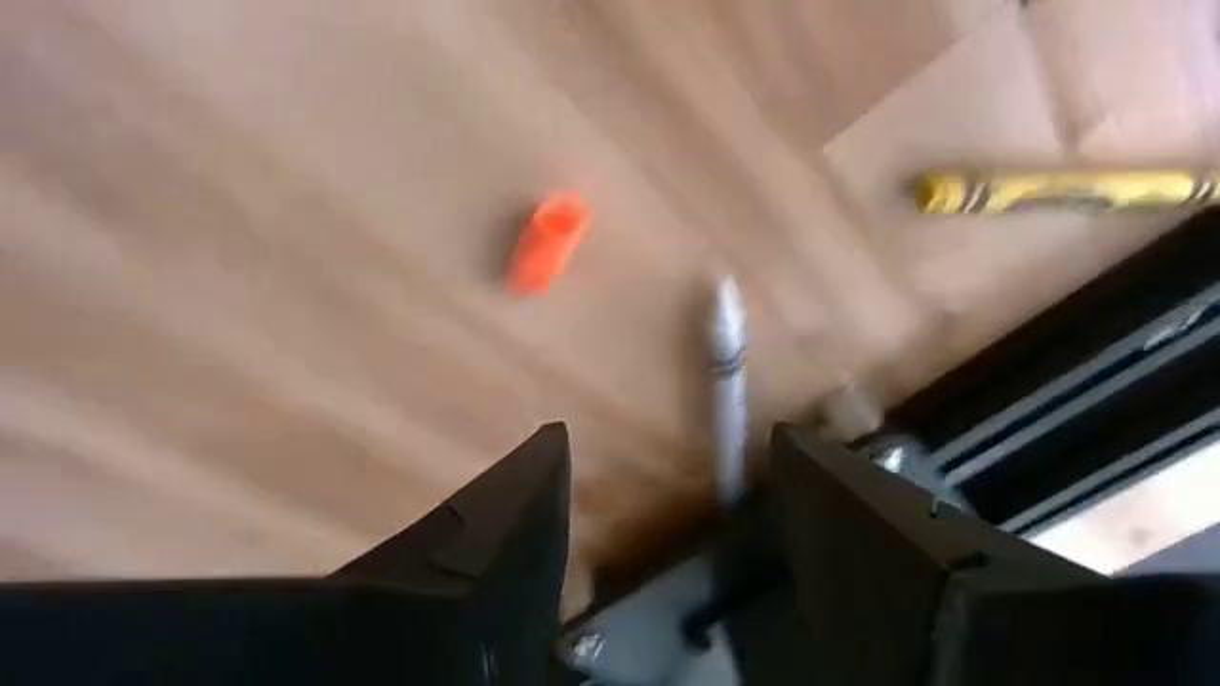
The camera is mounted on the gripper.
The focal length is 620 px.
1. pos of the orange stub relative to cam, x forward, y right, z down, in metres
(0.134, -0.016, -0.021)
